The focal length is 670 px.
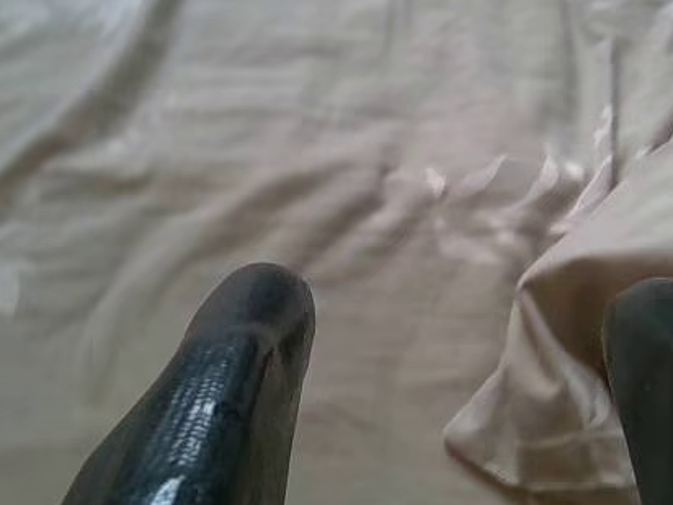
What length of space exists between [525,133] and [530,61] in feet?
0.211

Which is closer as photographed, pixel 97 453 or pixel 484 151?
pixel 97 453

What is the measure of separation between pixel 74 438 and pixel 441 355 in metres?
0.181

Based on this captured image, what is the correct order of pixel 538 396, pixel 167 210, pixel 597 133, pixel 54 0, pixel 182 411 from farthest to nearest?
pixel 54 0
pixel 597 133
pixel 167 210
pixel 538 396
pixel 182 411

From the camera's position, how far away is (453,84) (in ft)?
1.381

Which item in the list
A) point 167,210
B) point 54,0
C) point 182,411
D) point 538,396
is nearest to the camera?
point 182,411

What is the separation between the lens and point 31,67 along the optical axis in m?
0.414

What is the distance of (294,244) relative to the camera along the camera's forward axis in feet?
1.196

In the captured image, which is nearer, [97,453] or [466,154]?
[97,453]

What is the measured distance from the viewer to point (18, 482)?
30.9cm

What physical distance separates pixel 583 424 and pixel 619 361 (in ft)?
0.703

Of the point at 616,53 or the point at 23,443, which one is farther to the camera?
the point at 616,53

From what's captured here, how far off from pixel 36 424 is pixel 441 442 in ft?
0.629

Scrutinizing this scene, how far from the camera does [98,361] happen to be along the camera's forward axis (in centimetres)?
33.4

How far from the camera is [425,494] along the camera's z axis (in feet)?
1.012

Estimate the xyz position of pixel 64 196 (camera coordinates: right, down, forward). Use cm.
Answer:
(-14.6, -3.0, 37.4)

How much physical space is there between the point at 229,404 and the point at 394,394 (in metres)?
0.274

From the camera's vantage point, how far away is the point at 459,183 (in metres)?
0.383

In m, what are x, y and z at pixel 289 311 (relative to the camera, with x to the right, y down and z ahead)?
(-0.006, 0.008, 0.089)

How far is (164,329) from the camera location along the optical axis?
0.342 m

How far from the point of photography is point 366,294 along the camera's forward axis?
1.158 feet

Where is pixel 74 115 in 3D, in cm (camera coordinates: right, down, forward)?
(-15.0, -7.9, 39.9)

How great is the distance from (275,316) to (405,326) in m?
0.268
